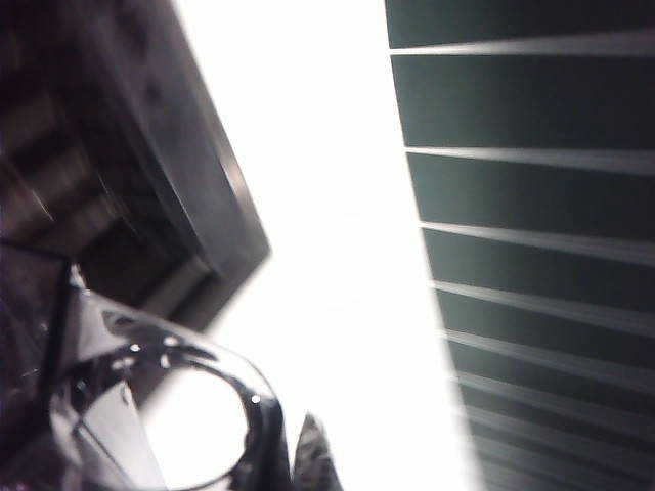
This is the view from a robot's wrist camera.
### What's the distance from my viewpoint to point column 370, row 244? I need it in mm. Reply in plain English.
From the viewpoint of this photo, point column 370, row 244 is 446 mm away.

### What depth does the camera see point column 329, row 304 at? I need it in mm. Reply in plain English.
Point column 329, row 304 lies at roughly 420 mm from the camera.

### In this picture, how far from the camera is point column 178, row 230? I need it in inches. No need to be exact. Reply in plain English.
In this image, the depth of point column 178, row 230 is roughly 11 in.

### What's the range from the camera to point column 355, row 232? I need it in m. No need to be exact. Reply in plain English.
The range from the camera to point column 355, row 232 is 0.44 m.

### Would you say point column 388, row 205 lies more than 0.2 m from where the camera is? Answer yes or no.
Yes

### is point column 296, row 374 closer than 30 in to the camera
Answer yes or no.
Yes

